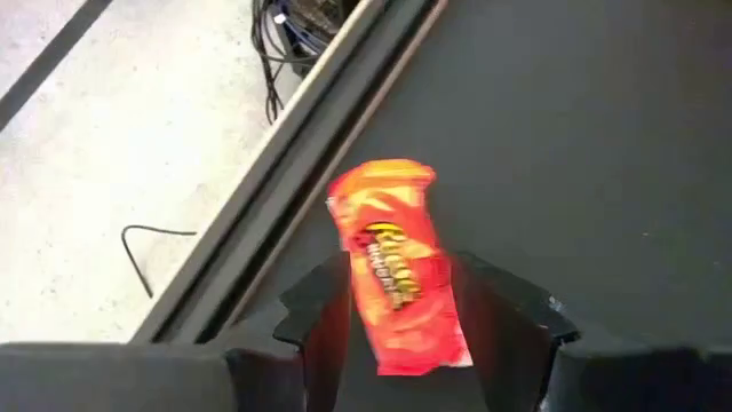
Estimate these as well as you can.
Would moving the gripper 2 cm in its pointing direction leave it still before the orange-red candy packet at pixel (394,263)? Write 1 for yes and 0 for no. 0
